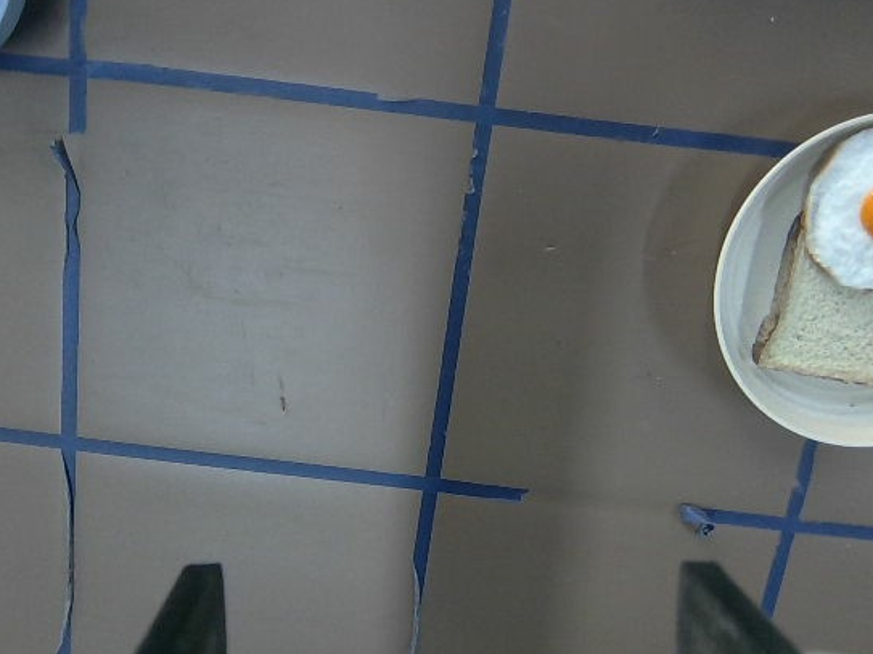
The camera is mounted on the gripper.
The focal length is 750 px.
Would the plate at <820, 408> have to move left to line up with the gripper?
yes
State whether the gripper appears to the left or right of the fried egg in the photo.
left
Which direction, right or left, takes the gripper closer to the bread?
right
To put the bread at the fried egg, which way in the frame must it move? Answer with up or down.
up
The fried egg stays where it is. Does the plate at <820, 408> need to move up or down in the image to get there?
up
